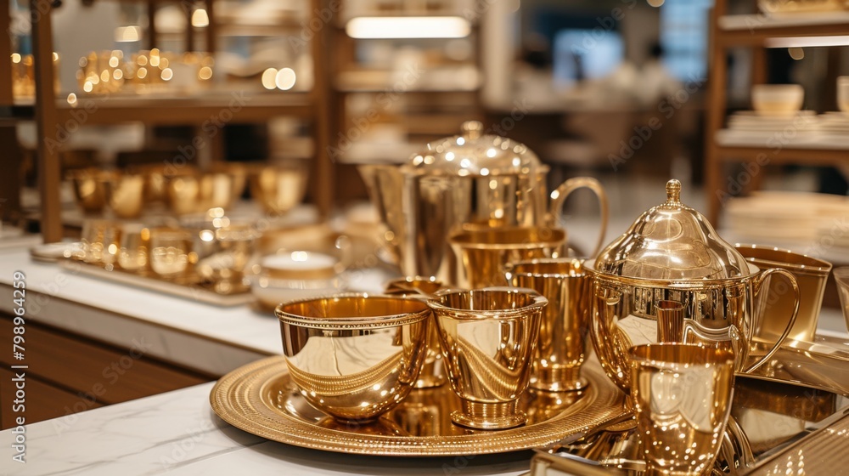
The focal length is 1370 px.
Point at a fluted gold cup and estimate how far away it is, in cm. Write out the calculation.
Pixel: (355, 350)
Edge pixels: (283, 352), (426, 348)
Size in pixels = √((426 − 283)² + (352 − 348)²) = 143 px
Real size ≈ 10.8 cm
Depth = focal length × real size ÷ size in pixels = 1370 × 10.8 ÷ 143 = 103.5 cm
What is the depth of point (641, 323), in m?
1.00
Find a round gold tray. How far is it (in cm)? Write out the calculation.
Pixel: (407, 421)
Edge pixels: (213, 407), (614, 417)
Size in pixels = √((614 − 213)² + (417 − 407)²) = 401 px
Real size ≈ 31.0 cm
Depth = focal length × real size ÷ size in pixels = 1370 × 31.0 ÷ 401 = 105.9 cm
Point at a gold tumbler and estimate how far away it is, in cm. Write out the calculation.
Pixel: (489, 350)
Edge pixels: (487, 289), (489, 428)
Size in pixels = √((489 − 487)² + (428 − 289)²) = 139 px
Real size ≈ 10.5 cm
Depth = focal length × real size ÷ size in pixels = 1370 × 10.5 ÷ 139 = 103.5 cm
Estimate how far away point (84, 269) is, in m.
1.81
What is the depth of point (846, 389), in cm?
109.8
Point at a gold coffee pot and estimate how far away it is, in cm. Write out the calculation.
Pixel: (464, 196)
Edge pixels: (379, 212), (595, 179)
Size in pixels = √((595 − 379)² + (212 − 179)²) = 219 px
Real size ≈ 22.7 cm
Depth = focal length × real size ÷ size in pixels = 1370 × 22.7 ÷ 219 = 142.0 cm
